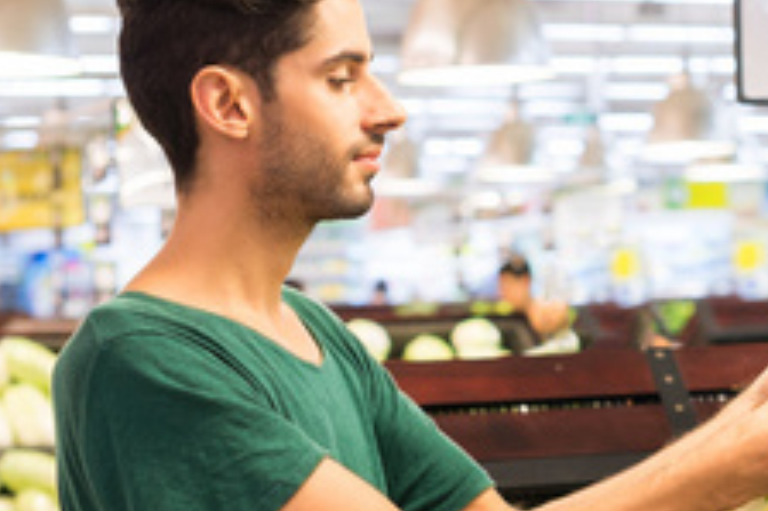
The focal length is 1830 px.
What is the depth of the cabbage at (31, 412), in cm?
544.7
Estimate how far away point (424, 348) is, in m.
6.051
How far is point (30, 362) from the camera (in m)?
5.754
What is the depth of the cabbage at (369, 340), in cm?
588.7
